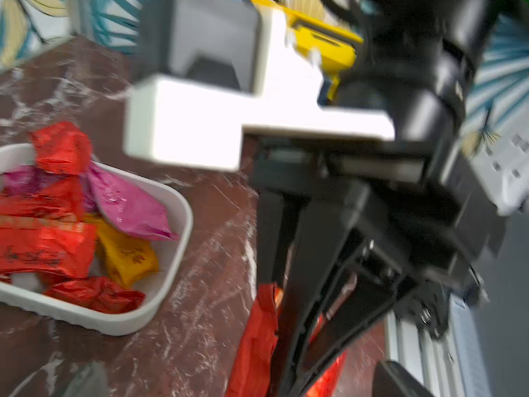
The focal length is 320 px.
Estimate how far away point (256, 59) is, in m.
0.090
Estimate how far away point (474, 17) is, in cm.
13.5
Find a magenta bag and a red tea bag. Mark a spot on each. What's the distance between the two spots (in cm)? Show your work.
Magenta bag: pixel (133, 212), depth ≈ 35.9 cm
Red tea bag: pixel (10, 244), depth ≈ 30.0 cm
Gap across the image ≈ 10.0 cm
Depth gap = 35.9 − 30.0 = 5.9 cm
Straight-line distance = √(gap across the image² + depth gap²) = √(10.0² + 5.9²) = 11.6 cm
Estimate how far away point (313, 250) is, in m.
0.120
